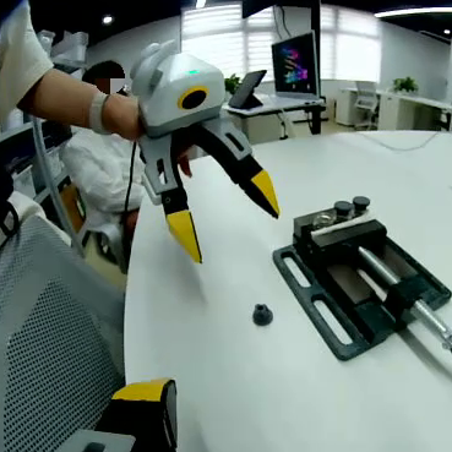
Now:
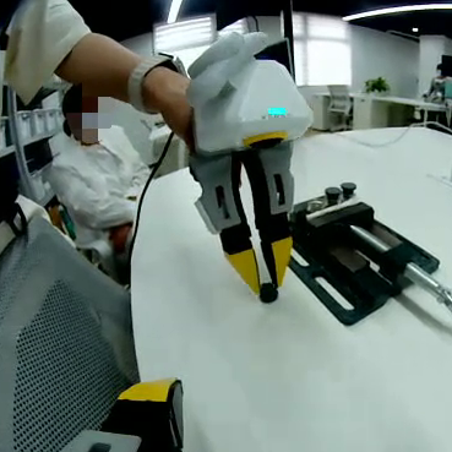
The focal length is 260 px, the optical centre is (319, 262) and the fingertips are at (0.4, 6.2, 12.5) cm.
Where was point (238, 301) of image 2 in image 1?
[232, 320]
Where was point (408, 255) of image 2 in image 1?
[417, 291]
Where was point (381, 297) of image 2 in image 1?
[383, 332]
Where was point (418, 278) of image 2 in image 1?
[425, 318]
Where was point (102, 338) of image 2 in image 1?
[97, 341]
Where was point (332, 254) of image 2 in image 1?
[335, 278]
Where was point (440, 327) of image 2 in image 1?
[442, 371]
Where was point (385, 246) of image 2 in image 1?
[394, 277]
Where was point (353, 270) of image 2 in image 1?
[355, 300]
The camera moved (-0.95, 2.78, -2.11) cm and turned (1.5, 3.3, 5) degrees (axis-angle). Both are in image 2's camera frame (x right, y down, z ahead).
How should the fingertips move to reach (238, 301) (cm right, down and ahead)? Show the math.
In image 1: (232, 320)
Lens distortion: small
With the camera's turn undone = (232, 320) rotated by (-1.5, -3.3, -5) degrees = (220, 337)
Shift in y = 337 - 301 = 36 px
Pixels from centre = 337 - 262 = 75 px
Depth = (focal length * move down - pixels from centre * move ahead) / shift = (260 * 2.78 - 75 * (-2.11)) / 36 = (722.8 - (-158.25)) / 36 = 881.05 / 36 = 24.5 cm
Right of the camera ≈ -7.9 cm
Down from the camera ≈ 3.9 cm
Offset = (right, down, depth) - fingertips = (-7.9, 3.9, 24.5) - (0.4, 6.2, 12.5) = (-8.3, -2.3, 12.0) cm
Would the fingertips close on that exact spot? no
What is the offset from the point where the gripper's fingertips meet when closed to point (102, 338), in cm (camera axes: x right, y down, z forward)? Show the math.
In image 1: (97, 341)
Lens distortion: too large to triangulate
Depth ≈ 18.5 cm
Right of the camera ≈ -21.8 cm
Down from the camera ≈ 7.6 cm
Offset = (right, down, depth) - fingertips = (-21.8, 7.6, 18.5) - (0.4, 6.2, 12.5) = (-22.2, 1.4, 6.0) cm
Would the fingertips close on that exact spot? no
